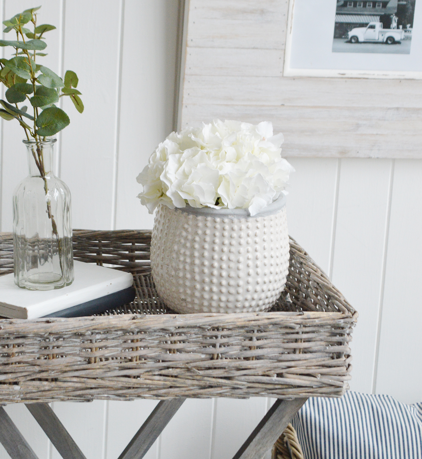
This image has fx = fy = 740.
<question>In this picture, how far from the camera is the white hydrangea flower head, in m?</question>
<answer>Approx. 0.802 meters.</answer>
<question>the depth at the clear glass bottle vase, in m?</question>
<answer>Approx. 0.861 meters.</answer>
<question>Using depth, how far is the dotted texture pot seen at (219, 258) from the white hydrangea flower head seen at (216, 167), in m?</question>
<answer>Approx. 0.099 meters.</answer>
